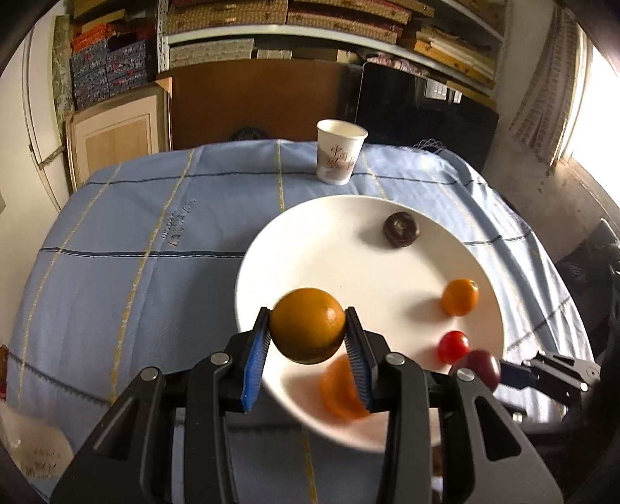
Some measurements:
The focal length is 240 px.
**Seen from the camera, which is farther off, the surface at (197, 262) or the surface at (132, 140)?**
the surface at (132, 140)

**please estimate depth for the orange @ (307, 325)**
10 cm

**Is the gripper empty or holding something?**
Holding something

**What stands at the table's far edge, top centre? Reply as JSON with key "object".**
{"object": "paper cup"}

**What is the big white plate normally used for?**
It is normally used for serving or holding food.

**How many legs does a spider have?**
A spider has eight legs.

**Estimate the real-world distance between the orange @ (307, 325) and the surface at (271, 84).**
111 cm

